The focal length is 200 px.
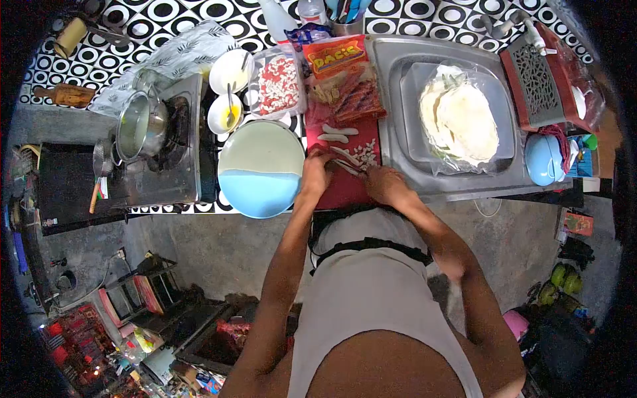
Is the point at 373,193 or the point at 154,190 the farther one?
the point at 154,190

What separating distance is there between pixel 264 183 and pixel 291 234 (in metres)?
0.19

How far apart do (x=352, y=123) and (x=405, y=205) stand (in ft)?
0.81

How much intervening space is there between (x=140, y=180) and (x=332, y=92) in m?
0.67

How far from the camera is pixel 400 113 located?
1.875ft

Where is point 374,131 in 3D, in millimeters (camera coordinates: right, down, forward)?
(145, -154, 482)

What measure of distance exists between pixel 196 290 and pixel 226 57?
1.91 m

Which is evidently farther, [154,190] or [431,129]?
[154,190]

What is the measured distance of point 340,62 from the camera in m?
0.40

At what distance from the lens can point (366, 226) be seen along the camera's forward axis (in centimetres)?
41.6

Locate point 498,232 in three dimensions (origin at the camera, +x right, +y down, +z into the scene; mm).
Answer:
(1425, 308, 1099)

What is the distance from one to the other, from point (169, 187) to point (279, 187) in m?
0.34

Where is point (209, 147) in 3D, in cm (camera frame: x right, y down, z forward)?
(-32.6, -13.5, 54.5)

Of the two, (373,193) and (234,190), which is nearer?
(373,193)

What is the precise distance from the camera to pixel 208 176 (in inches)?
21.78

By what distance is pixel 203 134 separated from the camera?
1.770 feet

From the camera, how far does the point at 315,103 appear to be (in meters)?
0.48

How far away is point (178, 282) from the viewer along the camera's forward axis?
4.813 feet

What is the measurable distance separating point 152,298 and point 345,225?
1.83 metres

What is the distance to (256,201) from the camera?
0.54 meters

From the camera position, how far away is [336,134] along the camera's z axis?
498 mm
